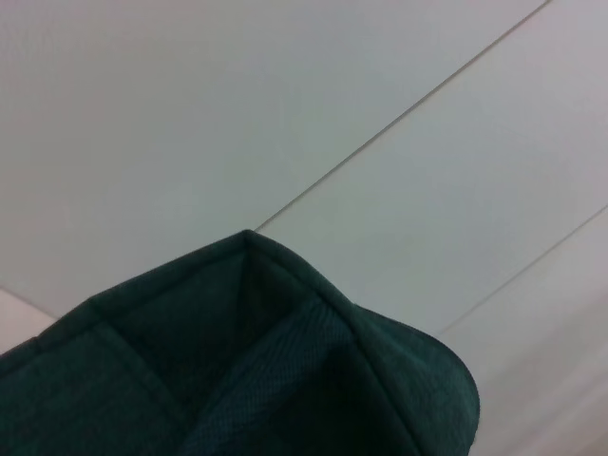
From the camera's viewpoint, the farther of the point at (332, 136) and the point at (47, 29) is the point at (332, 136).
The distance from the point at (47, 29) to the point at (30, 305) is 20.8 cm.
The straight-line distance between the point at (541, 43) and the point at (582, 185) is 24.6 cm.
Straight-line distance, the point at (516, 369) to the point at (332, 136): 66.8 cm.
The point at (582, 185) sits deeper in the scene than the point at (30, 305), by 25.2 cm.
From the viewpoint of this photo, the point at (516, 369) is 96.7 cm away.
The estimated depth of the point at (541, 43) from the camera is 51.2 cm.
